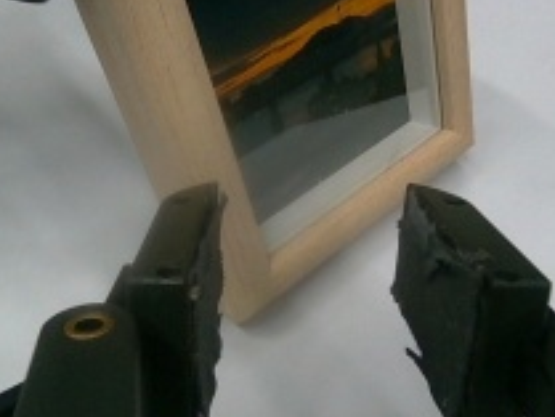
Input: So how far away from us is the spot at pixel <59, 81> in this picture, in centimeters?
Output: 26.3 centimeters
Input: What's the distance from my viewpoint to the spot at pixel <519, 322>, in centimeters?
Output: 7.7 centimeters
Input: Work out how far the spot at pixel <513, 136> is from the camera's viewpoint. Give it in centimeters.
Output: 24.9 centimeters
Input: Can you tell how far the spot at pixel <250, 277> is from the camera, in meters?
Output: 0.170 meters
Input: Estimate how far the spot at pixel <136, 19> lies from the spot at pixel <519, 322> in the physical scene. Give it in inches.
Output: 4.0 inches
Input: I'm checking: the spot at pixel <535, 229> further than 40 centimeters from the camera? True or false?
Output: false
